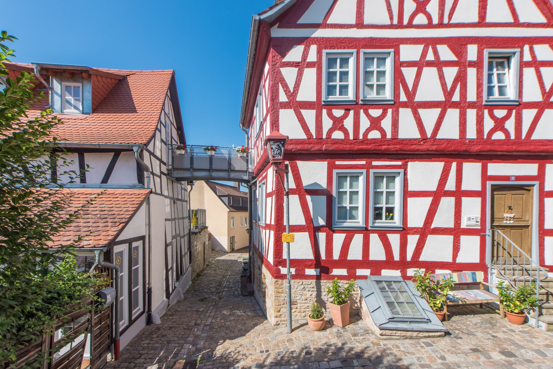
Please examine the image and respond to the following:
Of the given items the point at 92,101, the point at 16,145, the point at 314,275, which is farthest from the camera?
the point at 92,101

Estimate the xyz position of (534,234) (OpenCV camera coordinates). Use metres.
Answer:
(6.13, 1.20, 6.38)

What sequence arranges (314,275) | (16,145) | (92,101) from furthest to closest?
(92,101)
(314,275)
(16,145)

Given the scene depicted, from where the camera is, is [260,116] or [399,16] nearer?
[399,16]

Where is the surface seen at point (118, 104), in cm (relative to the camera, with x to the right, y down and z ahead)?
(-511, -258, 868)

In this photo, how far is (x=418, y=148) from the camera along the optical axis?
6.31 m

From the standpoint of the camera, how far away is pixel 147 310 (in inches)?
295

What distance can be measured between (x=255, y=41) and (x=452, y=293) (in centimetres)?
773

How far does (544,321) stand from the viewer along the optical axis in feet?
17.5

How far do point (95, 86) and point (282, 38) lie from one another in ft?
19.9

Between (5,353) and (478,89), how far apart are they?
899 centimetres

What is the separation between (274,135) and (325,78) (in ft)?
6.63

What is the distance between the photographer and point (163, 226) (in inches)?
364

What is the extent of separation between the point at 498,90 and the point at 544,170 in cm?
219

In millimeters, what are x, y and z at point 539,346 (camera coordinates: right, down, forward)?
(4728, 2917, 4828)

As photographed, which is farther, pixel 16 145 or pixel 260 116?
pixel 260 116

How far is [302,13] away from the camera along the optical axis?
641 cm

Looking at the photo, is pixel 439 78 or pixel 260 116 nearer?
pixel 439 78

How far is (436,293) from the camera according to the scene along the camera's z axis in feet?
20.3

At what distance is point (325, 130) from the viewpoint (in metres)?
6.41

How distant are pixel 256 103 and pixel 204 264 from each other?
41.7ft

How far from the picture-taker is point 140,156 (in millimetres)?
7188

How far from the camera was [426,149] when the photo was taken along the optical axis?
6301 mm
